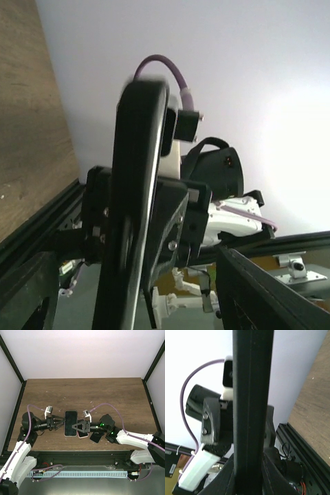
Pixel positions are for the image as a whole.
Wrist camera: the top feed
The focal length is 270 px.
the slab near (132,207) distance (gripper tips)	2.7 centimetres.
